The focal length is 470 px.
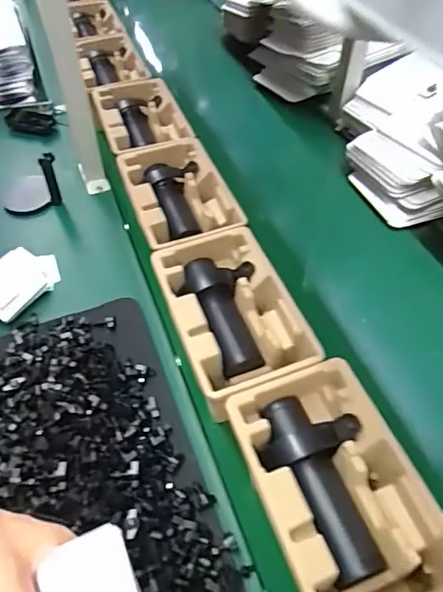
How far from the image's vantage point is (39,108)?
1020 mm

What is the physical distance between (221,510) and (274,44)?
0.961 m

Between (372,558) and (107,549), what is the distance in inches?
11.79

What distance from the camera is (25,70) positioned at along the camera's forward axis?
3.372 feet

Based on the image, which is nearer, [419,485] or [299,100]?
[419,485]

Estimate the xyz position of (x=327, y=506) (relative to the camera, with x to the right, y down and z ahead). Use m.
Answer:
(0.098, 0.195, 0.486)

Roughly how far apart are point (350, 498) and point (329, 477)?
27 mm

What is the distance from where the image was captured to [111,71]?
40.54 inches

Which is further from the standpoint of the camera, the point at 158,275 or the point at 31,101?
the point at 31,101

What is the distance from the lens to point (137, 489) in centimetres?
54.1

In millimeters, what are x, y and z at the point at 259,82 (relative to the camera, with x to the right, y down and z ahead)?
(92, -521, 1103)

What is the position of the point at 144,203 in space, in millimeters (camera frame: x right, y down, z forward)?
(-119, -144, 710)

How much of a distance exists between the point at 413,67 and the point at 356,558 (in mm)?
888

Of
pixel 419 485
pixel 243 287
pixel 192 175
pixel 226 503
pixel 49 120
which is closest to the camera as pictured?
pixel 419 485

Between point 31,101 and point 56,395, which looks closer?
point 56,395

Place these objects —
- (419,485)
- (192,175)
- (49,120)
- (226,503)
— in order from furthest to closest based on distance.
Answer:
(49,120)
(192,175)
(226,503)
(419,485)

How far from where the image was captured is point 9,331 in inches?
26.97

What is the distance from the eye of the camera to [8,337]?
673 mm

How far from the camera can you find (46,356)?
2.063ft

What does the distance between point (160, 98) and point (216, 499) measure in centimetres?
70.6

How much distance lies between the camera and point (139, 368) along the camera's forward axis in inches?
25.27

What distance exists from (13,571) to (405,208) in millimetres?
779

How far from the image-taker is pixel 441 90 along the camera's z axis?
931 mm
